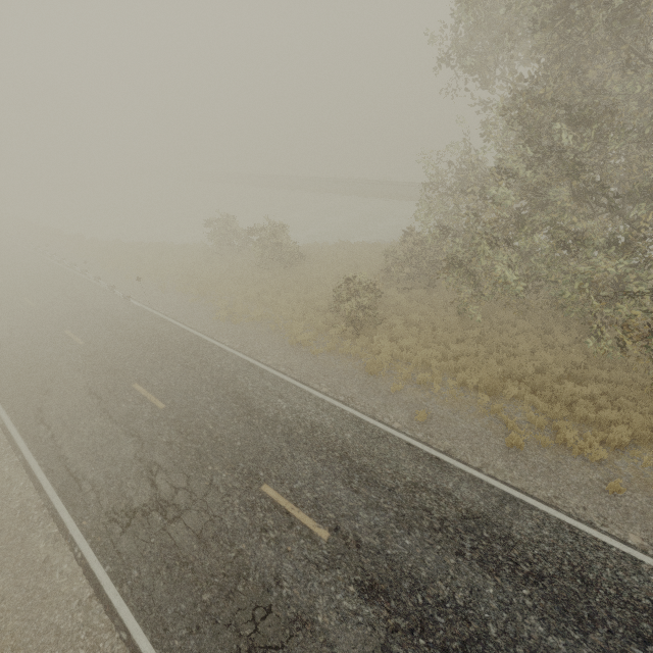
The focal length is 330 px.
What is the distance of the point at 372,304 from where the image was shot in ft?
53.6

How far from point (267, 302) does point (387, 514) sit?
12765mm

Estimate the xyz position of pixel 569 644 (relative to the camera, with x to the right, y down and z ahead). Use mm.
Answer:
(4419, 5772, 5930)

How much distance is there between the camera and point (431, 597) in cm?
664

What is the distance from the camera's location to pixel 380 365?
12.8 metres

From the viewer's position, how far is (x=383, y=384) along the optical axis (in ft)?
40.0

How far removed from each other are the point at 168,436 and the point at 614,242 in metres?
14.9

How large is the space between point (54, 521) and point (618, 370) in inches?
726

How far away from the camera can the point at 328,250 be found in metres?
24.0

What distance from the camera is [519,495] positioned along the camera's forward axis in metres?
8.30

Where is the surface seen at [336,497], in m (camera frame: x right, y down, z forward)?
(0.25, 4.46, 8.52)

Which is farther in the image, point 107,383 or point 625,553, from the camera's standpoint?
point 107,383

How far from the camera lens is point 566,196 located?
32.9 feet

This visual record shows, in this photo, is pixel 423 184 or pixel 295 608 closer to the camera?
pixel 295 608

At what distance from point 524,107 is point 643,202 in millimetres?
4216

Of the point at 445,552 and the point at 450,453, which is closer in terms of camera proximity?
the point at 445,552

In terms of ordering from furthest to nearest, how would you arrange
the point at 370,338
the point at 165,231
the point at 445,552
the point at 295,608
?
the point at 165,231, the point at 370,338, the point at 445,552, the point at 295,608

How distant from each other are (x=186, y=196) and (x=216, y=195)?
5379 mm

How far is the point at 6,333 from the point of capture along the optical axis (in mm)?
17266

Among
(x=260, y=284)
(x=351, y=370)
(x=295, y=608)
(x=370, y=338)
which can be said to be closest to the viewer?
(x=295, y=608)
